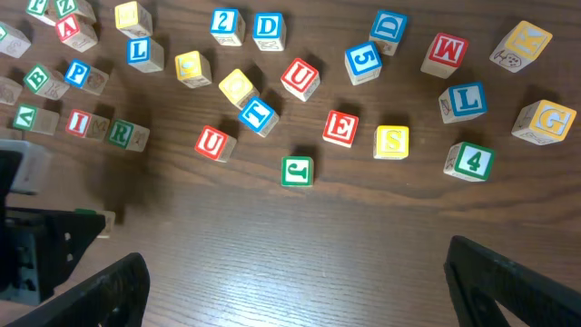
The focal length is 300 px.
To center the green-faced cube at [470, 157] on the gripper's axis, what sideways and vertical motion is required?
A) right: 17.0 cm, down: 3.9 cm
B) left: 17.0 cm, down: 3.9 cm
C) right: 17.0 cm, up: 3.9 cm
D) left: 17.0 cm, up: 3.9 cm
A
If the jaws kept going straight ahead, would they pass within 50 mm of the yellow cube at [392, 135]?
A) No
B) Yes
A
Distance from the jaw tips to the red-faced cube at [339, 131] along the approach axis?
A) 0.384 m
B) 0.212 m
B
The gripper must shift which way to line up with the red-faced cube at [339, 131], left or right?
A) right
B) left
A
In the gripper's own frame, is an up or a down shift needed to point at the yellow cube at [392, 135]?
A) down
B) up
A
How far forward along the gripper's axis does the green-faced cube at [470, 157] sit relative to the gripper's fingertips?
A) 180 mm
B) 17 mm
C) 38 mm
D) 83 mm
A
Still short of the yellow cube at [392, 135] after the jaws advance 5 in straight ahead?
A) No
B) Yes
B
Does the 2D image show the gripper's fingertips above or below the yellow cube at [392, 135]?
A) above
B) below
B
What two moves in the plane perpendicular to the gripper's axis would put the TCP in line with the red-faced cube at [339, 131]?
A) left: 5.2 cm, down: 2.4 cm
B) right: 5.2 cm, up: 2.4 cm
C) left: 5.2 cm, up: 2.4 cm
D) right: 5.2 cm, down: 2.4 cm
D
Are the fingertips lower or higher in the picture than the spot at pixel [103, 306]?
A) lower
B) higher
B
